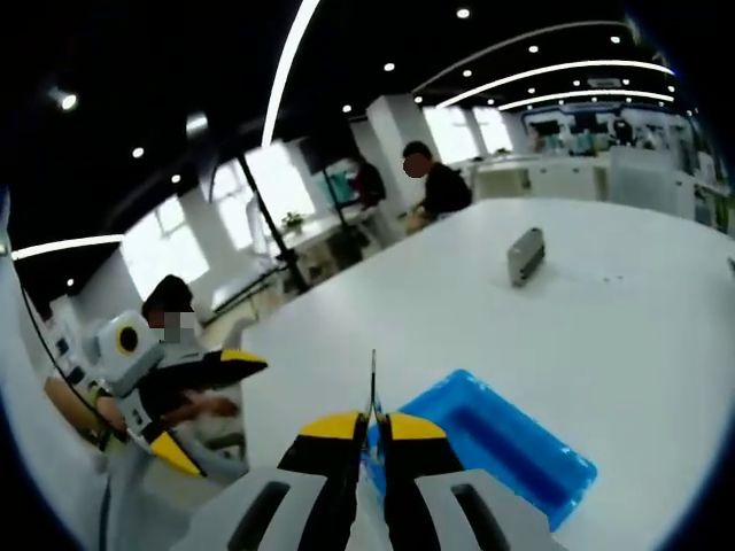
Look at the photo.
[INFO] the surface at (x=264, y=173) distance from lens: 347 cm
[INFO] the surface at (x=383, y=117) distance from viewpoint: 301 cm
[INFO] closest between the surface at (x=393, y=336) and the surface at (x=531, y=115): The surface at (x=393, y=336)
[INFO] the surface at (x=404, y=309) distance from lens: 46 cm
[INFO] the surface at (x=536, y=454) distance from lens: 13 cm
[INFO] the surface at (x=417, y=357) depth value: 33 cm
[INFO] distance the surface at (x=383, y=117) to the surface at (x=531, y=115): 450 cm
